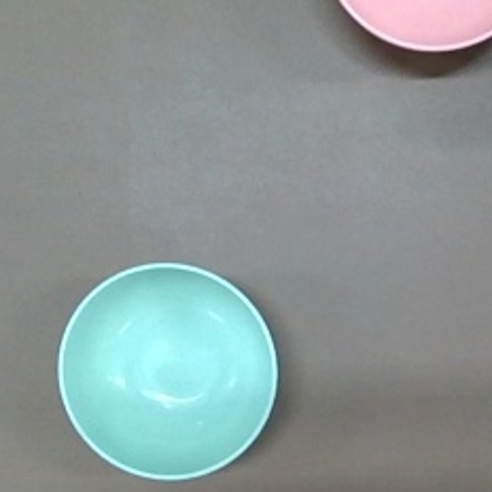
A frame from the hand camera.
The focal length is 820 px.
Question: Could you tell me the width of the green bowl?
A) 14 cm
B) 6 cm
C) 1 cm
D) 3 cm
Answer: A

Question: i need the depth for the green bowl
A) 55 cm
B) 78 cm
Answer: A

